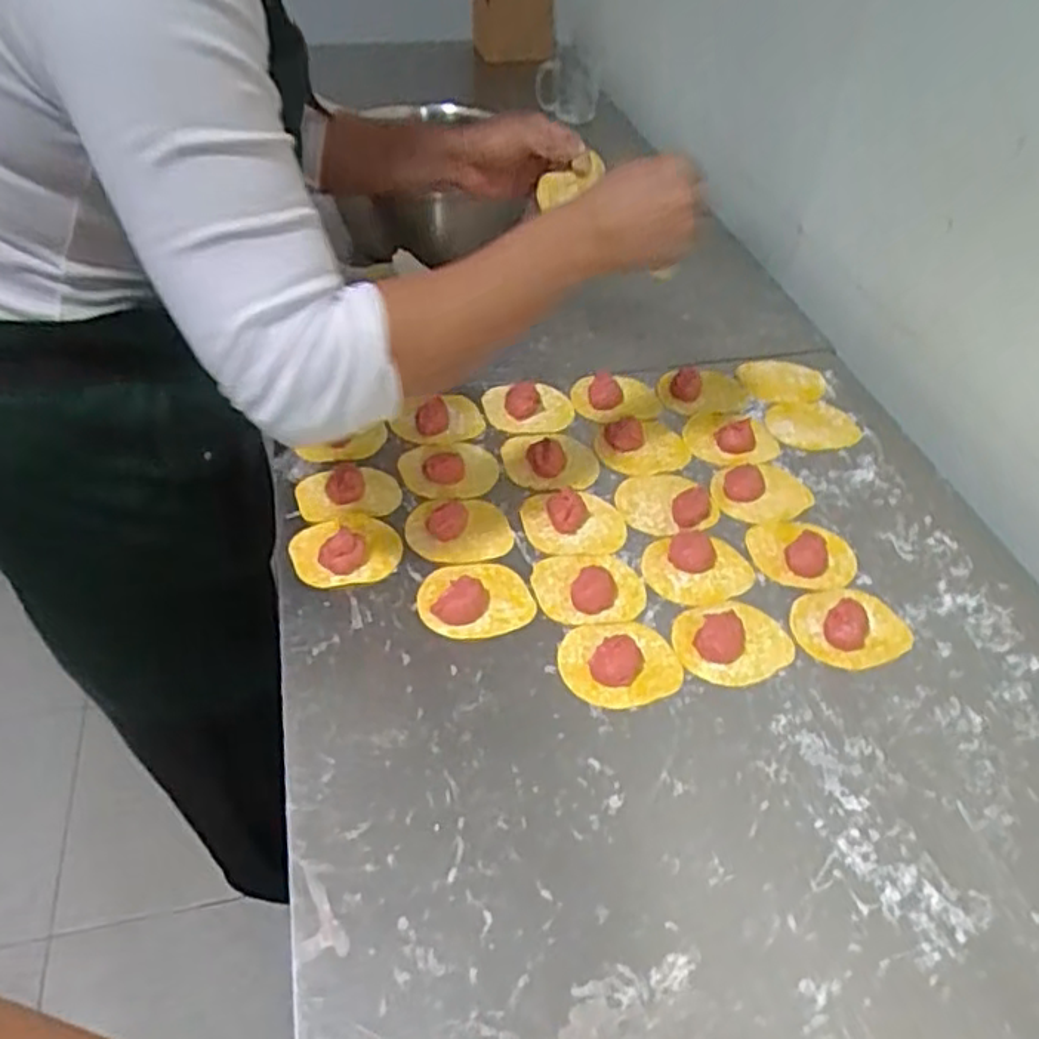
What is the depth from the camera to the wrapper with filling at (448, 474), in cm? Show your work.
Edges: (398, 471), (499, 471)
Real size parallel to the image plane ≈ 9.2 cm
Size in pixels = 499 - 398 = 101 px
Focal length ≈ 840 px
Distance from the camera = focal length * real size / size in pixels = 840 * 9.2 / 101 = 76.5 cm
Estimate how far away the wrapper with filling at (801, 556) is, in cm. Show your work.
Edges: (748, 554), (855, 555)
Real size parallel to the image plane ≈ 9.0 cm
Size in pixels = sqrt((855 - 748)^2 + (555 - 554)^2) = 107 px
Distance from the camera = focal length * real size / size in pixels = 840 * 9.0 / 107 = 70.7 cm
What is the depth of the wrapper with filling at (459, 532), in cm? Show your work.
Edges: (404, 537), (513, 533)
Real size parallel to the image plane ≈ 9.3 cm
Size in pixels = sqrt((513 - 404)^2 + (537 - 533)^2) = 109 px
Distance from the camera = focal length * real size / size in pixels = 840 * 9.3 / 109 = 71.7 cm
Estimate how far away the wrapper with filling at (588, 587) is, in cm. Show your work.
Edges: (531, 590), (646, 590)
Real size parallel to the image plane ≈ 9.1 cm
Size in pixels = 646 - 531 = 115 px
Distance from the camera = focal length * real size / size in pixels = 840 * 9.1 / 115 = 66.5 cm
